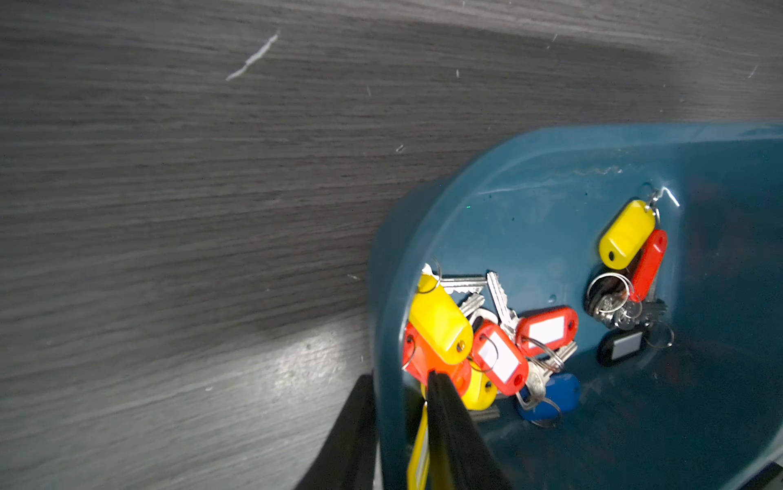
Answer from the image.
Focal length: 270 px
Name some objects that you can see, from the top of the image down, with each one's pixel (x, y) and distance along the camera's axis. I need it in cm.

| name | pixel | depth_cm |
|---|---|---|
| yellow key tag | [620, 244] | 15.4 |
| red key tag | [654, 249] | 16.5 |
| silver metal key | [474, 284] | 13.1 |
| silver metal key | [475, 301] | 13.0 |
| yellow key tag | [434, 314] | 11.2 |
| silver metal key | [505, 316] | 13.8 |
| red key tag | [556, 328] | 14.8 |
| black key tag | [618, 345] | 16.9 |
| red key tag | [493, 351] | 12.9 |
| red key tag | [419, 359] | 11.2 |
| yellow key tag | [481, 393] | 13.2 |

